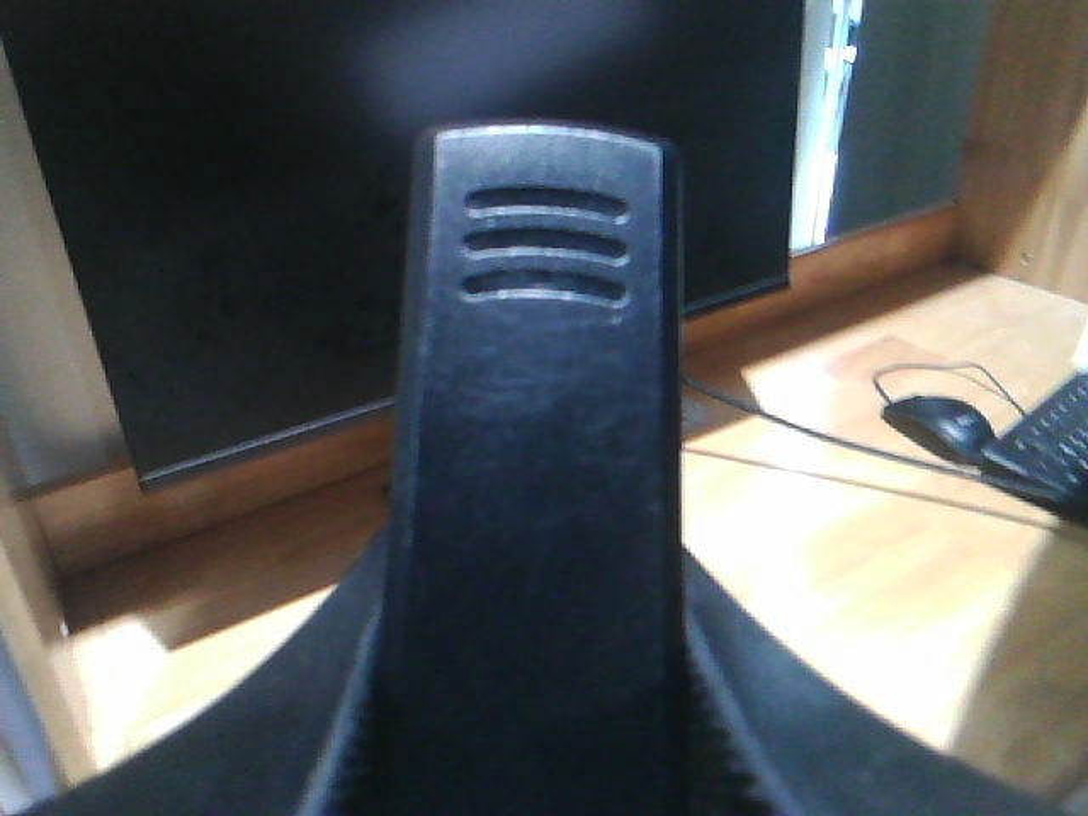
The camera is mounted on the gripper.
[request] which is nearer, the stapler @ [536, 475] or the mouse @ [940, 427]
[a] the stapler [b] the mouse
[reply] a
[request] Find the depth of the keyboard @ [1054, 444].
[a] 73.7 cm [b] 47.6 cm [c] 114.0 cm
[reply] a
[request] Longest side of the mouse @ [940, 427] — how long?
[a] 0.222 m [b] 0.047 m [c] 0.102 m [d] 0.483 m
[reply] c
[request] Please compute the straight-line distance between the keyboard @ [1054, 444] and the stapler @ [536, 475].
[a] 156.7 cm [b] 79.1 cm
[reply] b
